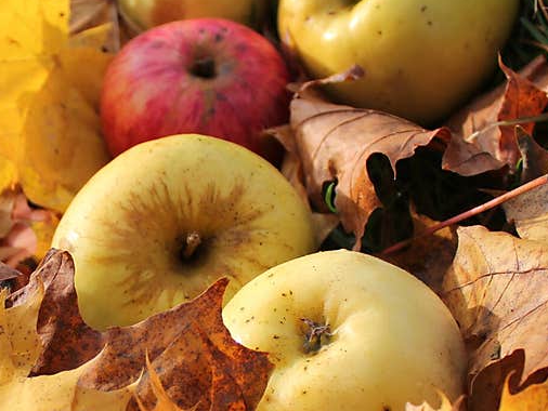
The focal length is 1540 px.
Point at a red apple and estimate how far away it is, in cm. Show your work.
Pixel: (195, 84)
Opposite edges: (102, 93), (288, 78)
Apparent span = √((288 - 102)² + (93 - 78)²) = 187 px
Actual span ≈ 6.2 cm
Depth = focal length · actual span / apparent span = 1540 · 6.2 / 187 = 51.1 cm
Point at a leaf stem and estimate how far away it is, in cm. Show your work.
Pixel: (467, 214)
Opposite edges: (380, 255), (547, 177)
Apparent span = √((547 - 380)² + (255 - 177)²) = 184 px
Actual span ≈ 5.2 cm
Depth = focal length · actual span / apparent span = 1540 · 5.2 / 184 = 43.5 cm
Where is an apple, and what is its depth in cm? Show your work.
Pixel: (178, 225)
Opposite edges: (56, 249), (297, 190)
Apparent span = √((297 - 56)² + (249 - 190)²) = 248 px
Actual span ≈ 7.3 cm
Depth = focal length · actual span / apparent span = 1540 · 7.3 / 248 = 45.3 cm
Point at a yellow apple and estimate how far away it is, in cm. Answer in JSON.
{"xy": [340, 375], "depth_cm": 39.5}
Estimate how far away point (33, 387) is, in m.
0.377
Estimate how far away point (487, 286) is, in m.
0.419
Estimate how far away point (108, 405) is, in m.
0.371
